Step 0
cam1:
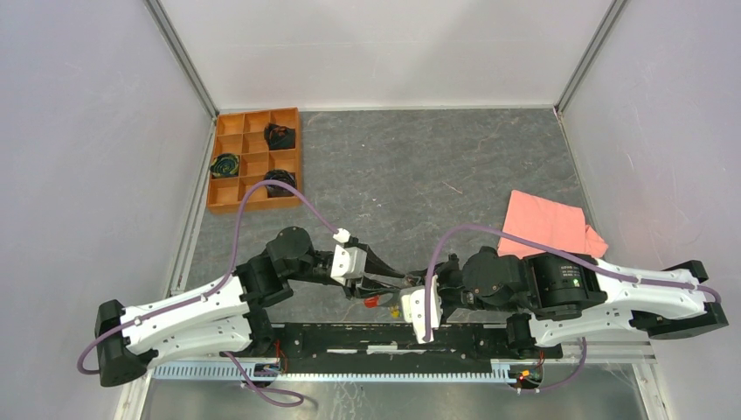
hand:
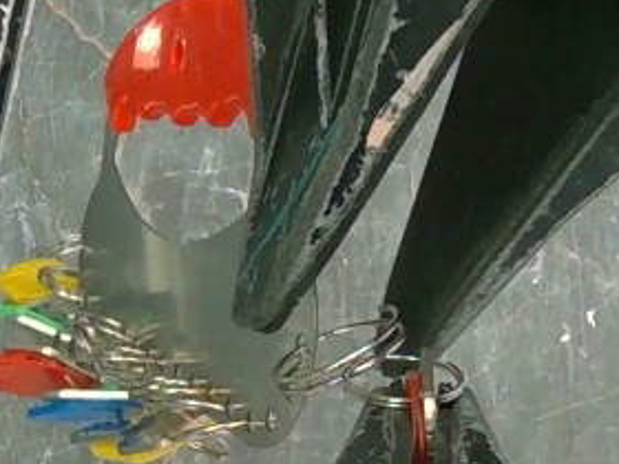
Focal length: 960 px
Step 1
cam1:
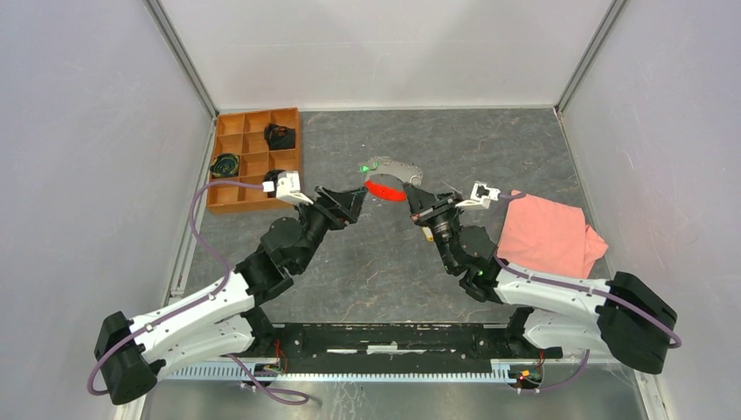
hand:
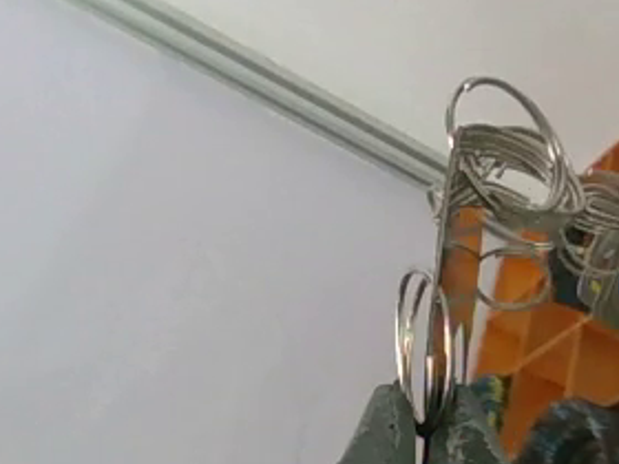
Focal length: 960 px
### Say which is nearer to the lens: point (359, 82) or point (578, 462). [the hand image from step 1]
point (578, 462)

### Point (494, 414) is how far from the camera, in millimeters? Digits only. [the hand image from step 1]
678

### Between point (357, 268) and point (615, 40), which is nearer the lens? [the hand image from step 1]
point (615, 40)

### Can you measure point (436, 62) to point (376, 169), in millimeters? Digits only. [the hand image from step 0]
19

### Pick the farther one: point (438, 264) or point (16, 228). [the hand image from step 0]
point (16, 228)

